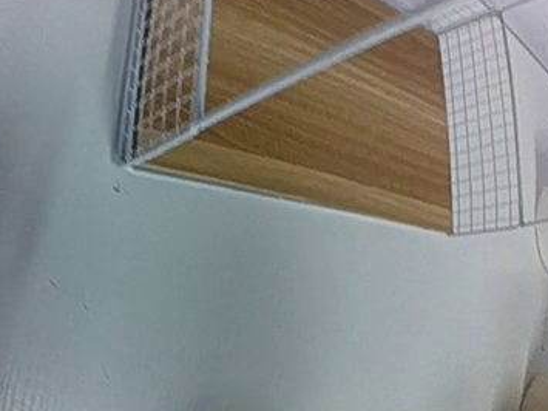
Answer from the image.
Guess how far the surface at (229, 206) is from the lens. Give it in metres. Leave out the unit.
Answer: 0.312
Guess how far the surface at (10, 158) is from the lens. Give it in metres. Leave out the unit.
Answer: 0.235
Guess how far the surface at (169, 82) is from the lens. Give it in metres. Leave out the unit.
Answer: 0.283
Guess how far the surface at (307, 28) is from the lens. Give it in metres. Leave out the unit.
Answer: 0.363
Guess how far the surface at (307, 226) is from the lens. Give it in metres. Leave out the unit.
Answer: 0.350
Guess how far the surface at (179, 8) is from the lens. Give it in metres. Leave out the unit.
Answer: 0.295
